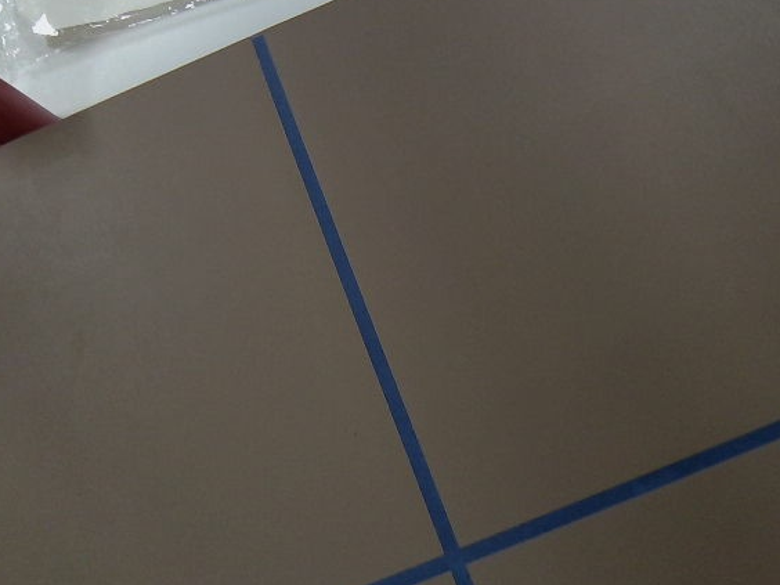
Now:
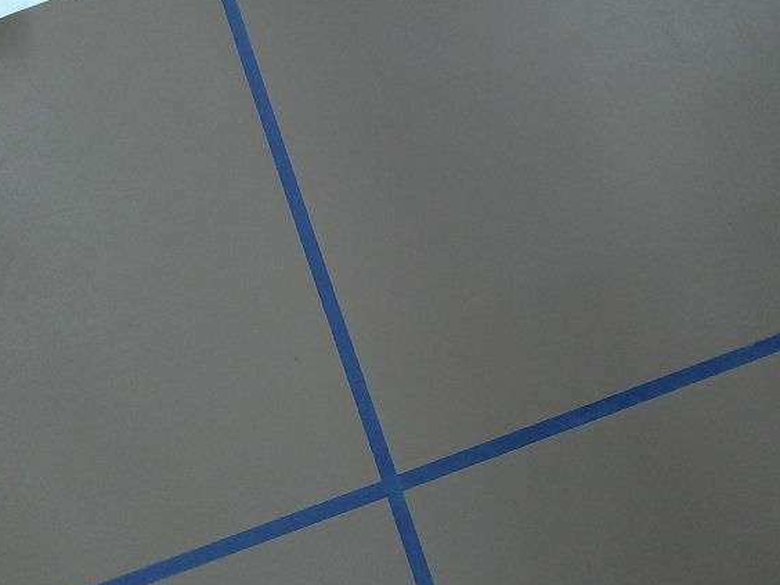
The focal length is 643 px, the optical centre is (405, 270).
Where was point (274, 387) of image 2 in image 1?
[335, 464]
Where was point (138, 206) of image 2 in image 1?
[199, 291]
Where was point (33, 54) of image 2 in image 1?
[96, 150]
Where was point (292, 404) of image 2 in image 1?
[354, 480]
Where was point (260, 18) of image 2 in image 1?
[306, 103]
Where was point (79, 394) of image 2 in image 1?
[151, 476]
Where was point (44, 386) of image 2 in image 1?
[119, 468]
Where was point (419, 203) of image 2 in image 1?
[468, 276]
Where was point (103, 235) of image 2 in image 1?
[167, 320]
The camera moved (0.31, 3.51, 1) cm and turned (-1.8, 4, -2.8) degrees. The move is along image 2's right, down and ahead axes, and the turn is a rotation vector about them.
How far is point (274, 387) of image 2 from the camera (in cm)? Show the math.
Same point in image 1: (335, 464)
Lens distortion: small
With the camera's turn undone = (335, 464) rotated by (1.8, -4, 2.8) degrees = (281, 439)
Shift in y = 439 − 387 = 52 px
Pixels from centre = 439 − 270 = 169 px
Depth = (focal length × move down − pixels from centre × move ahead) ÷ shift = (643 × 3.51 − 169 × 1) ÷ 52 = (2256.93 − 169) ÷ 52 = 2087.93 ÷ 52 = 40.2 cm
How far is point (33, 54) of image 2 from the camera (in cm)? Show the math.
Same point in image 1: (96, 150)
Lens distortion: small
With the camera's turn undone = (96, 150) rotated by (1.8, -4, 2.8) degrees = (43, 107)
Shift in y = 107 − 54 = 53 px
Pixels from centre = 107 − 270 = -163 px
Depth = (focal length × move down − pixels from centre × move ahead) ÷ shift = (643 × 3.51 − (-163) × 1) ÷ 53 = (2256.93 − (-163)) ÷ 53 = 2419.93 ÷ 53 = 45.7 cm
